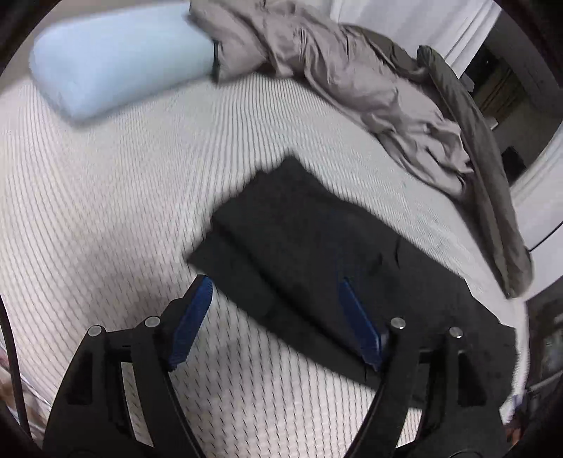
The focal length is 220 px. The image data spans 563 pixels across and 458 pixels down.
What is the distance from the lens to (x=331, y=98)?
21.63 inches

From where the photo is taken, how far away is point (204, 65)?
35.7 centimetres

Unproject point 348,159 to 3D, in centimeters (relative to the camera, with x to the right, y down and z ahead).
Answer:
(14.9, -14.0, 41.5)

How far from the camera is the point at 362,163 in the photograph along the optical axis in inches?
16.75

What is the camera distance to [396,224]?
35.0cm

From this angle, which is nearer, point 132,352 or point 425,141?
point 132,352

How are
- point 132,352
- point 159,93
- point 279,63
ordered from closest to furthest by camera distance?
point 132,352 < point 159,93 < point 279,63

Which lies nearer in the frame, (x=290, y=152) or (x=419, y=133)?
(x=290, y=152)

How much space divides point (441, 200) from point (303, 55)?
56.7 cm

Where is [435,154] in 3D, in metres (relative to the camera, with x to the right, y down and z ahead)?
(0.465, -0.212, 0.482)

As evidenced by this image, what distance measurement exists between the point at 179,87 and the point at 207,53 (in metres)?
0.104

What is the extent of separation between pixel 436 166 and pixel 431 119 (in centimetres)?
14.3

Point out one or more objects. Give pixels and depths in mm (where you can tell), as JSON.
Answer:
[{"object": "white ribbed bed cover", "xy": [106, 211]}, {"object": "crumpled grey duvet", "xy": [352, 88], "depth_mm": 505}, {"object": "black pants", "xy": [317, 254]}, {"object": "pale blue pillow", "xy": [116, 60]}]

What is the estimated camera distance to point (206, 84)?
0.390m

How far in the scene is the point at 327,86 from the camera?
0.527 m

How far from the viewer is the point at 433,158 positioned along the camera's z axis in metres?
0.491

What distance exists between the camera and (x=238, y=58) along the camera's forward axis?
0.385 metres

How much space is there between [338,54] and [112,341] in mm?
767
